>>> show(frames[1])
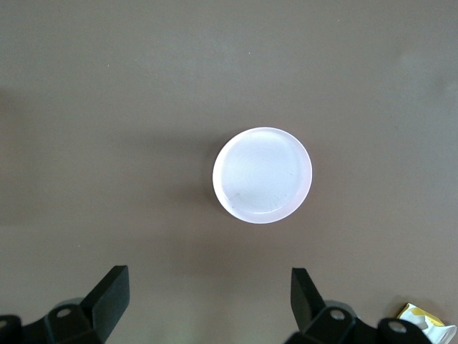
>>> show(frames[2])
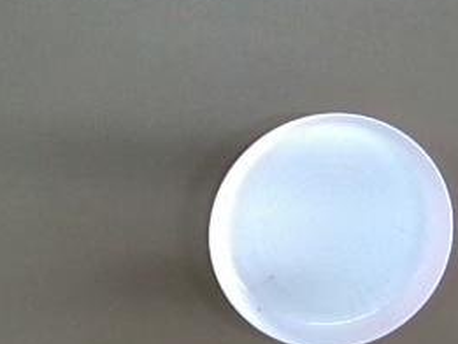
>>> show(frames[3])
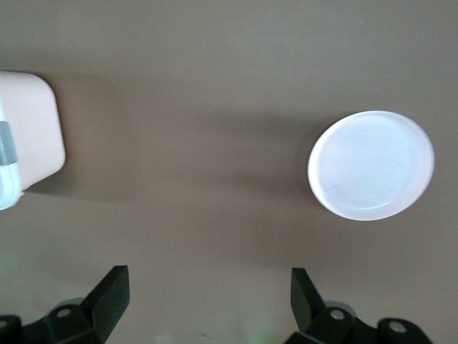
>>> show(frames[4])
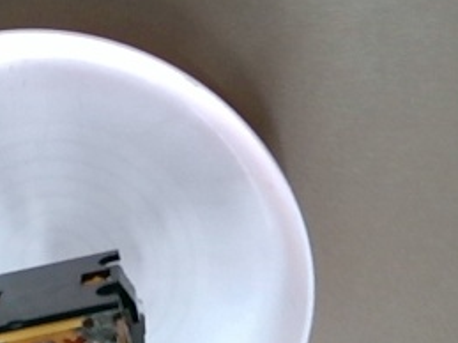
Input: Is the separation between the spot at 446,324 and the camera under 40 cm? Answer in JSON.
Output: {"value": true}
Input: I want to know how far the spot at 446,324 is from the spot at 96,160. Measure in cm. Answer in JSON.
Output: {"value_cm": 14.2}
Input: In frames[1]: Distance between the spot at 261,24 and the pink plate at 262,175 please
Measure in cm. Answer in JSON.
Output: {"value_cm": 26.2}
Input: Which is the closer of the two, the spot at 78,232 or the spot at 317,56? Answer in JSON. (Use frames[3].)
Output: {"value": "spot at 317,56"}
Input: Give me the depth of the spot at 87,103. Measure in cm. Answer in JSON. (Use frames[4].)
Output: {"value_cm": 23.0}
